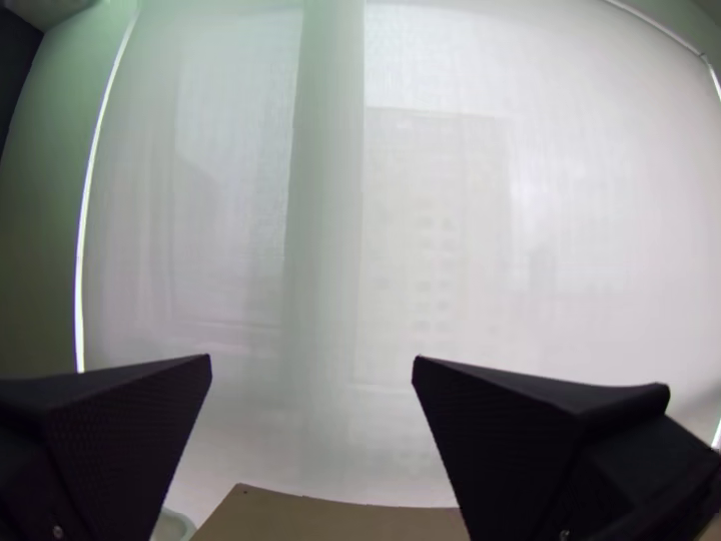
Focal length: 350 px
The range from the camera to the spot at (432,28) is 595 millimeters.
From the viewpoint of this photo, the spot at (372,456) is 581 millimeters away.
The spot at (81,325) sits 586 millimeters from the camera.
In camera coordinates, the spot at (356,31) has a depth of 599 millimeters.
